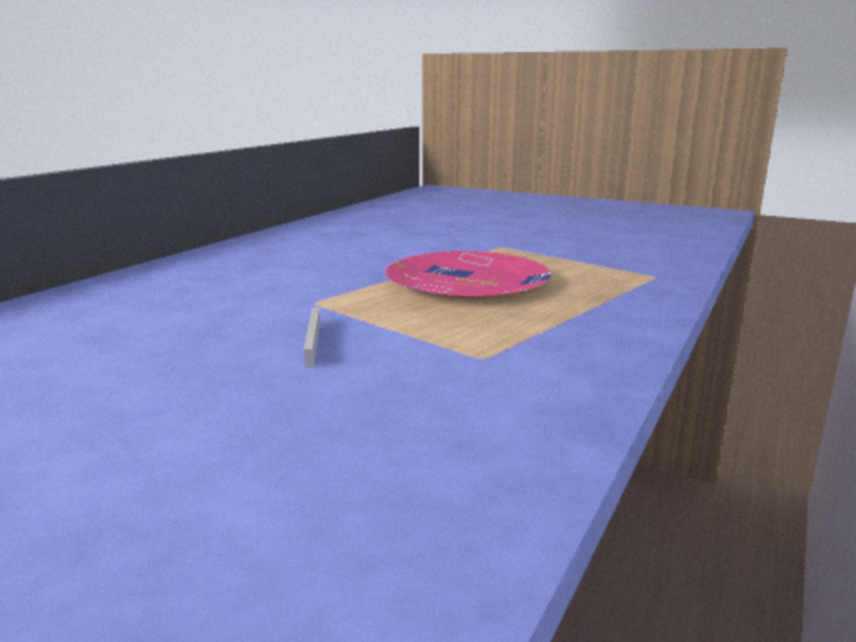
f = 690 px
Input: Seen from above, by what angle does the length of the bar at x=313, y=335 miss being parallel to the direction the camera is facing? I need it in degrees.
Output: 5
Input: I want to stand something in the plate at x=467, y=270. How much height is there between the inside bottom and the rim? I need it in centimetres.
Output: 1.2
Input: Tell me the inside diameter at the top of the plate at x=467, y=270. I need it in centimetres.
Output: 22.2
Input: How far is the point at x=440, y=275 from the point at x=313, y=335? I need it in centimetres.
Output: 30.8
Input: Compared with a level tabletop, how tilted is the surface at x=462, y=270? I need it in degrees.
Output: 2
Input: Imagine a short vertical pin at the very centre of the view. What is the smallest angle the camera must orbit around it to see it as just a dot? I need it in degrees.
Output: 70
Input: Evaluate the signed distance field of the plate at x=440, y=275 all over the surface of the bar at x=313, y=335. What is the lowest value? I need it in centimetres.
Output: 13.0
